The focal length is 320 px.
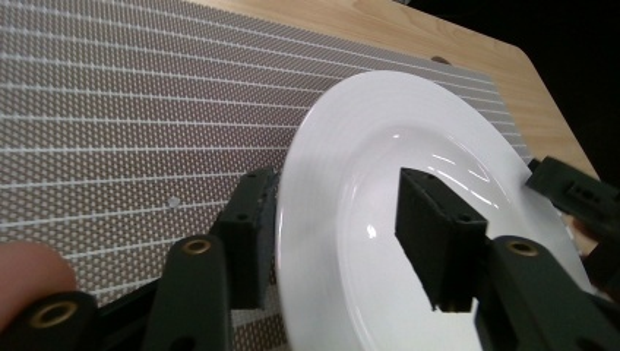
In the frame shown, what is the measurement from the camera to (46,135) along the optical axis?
111 millimetres

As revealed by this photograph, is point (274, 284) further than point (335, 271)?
Yes

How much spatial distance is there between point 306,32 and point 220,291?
0.198 metres

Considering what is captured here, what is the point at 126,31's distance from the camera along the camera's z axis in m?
0.145

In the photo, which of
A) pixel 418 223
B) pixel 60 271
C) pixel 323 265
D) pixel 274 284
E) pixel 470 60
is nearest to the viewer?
pixel 60 271

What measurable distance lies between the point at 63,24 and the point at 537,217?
0.277m

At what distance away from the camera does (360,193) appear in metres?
0.166

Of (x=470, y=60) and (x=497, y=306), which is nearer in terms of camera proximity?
(x=497, y=306)

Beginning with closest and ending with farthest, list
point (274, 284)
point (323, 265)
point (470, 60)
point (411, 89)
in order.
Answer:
1. point (323, 265)
2. point (274, 284)
3. point (411, 89)
4. point (470, 60)

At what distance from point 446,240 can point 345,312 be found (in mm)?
40

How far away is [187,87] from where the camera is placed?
0.150 m

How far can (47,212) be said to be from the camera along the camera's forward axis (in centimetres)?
10.3

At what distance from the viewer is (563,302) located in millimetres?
52

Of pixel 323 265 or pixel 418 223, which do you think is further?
pixel 323 265

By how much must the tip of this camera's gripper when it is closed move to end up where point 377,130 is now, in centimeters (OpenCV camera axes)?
(2.5, -2.9, 4.8)

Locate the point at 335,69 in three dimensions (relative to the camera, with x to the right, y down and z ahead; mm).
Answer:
(18, -72, 215)

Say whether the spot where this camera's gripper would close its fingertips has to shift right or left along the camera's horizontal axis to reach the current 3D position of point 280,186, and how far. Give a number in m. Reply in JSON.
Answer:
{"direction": "left", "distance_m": 0.019}

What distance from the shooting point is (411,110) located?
0.585 ft

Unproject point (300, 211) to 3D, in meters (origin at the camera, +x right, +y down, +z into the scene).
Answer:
(-0.003, 0.012, 0.101)

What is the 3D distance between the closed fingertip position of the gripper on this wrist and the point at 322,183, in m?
0.015

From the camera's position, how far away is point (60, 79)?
122 mm

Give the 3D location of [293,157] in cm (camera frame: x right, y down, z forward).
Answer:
(-0.6, -0.7, 11.9)

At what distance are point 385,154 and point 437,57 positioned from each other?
0.182m

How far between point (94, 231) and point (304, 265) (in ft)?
0.239

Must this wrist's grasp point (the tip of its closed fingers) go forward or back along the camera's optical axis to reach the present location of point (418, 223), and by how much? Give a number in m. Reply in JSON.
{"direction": "back", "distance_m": 0.027}

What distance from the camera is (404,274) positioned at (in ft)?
0.545

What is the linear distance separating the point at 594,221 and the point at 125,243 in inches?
9.63
